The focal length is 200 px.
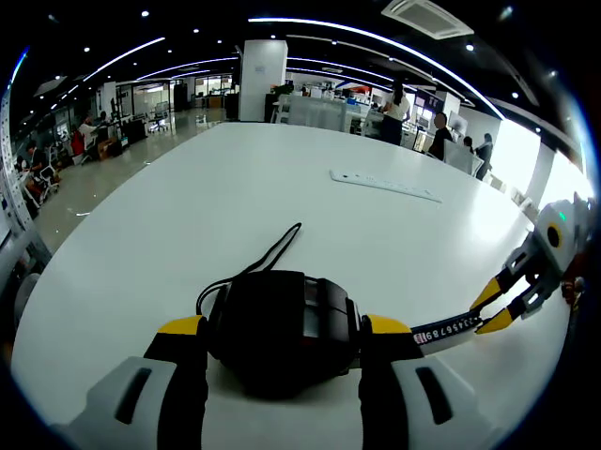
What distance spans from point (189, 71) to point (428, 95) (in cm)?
656.5

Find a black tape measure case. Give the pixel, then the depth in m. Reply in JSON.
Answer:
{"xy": [281, 326], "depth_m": 0.072}

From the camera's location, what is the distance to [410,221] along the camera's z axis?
0.963ft

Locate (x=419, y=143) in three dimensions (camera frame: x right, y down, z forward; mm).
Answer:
(2349, -1537, 2850)

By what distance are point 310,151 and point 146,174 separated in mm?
421

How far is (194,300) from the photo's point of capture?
15.5 centimetres

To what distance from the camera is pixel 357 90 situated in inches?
191.99

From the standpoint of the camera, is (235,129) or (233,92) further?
(233,92)

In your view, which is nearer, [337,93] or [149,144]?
[149,144]

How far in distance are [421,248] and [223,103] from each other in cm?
626.2

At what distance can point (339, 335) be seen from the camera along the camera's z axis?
0.258 ft

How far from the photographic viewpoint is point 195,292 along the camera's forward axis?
16.1 centimetres

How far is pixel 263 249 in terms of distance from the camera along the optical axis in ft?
0.704

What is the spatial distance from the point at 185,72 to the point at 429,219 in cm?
726.6

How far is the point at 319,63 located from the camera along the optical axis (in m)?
4.699

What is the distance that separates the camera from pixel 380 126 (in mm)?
2523

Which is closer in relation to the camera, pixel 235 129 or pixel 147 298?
pixel 147 298

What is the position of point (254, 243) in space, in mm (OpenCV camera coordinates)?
(-41, 18, 221)
